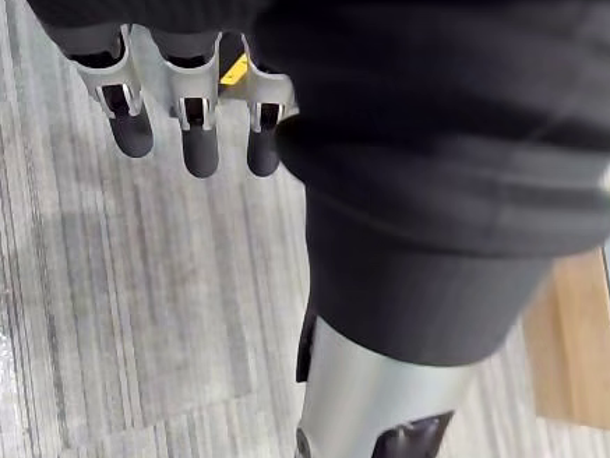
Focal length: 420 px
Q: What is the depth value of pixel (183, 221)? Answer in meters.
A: 0.685
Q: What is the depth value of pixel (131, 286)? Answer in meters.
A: 0.627
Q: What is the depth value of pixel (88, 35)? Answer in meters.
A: 0.106
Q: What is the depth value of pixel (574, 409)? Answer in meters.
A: 1.085
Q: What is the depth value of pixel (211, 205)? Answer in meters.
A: 0.717
